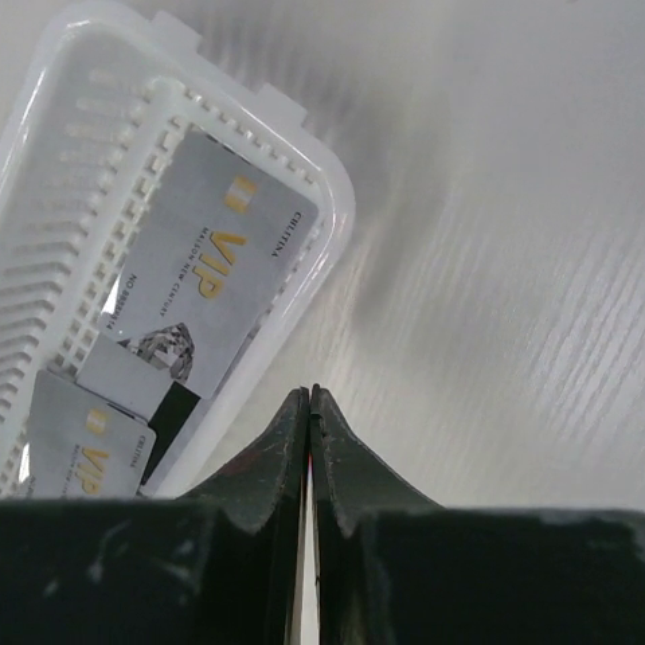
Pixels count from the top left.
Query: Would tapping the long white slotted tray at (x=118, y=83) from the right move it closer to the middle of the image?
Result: No.
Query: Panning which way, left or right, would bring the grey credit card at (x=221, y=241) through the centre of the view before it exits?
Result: Left.
